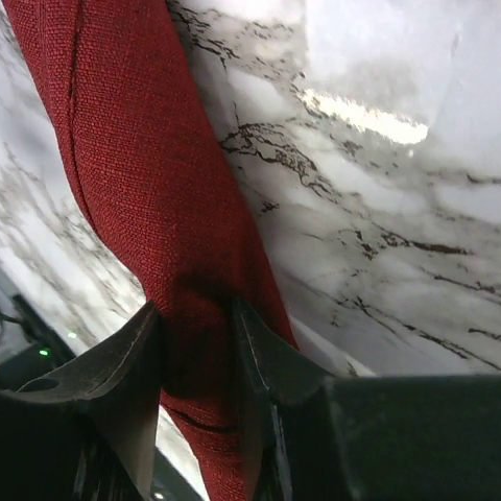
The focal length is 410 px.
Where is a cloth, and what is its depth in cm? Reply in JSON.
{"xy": [153, 183], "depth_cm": 11.6}
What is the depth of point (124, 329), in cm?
11.1
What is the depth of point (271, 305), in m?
0.144
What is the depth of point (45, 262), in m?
0.353
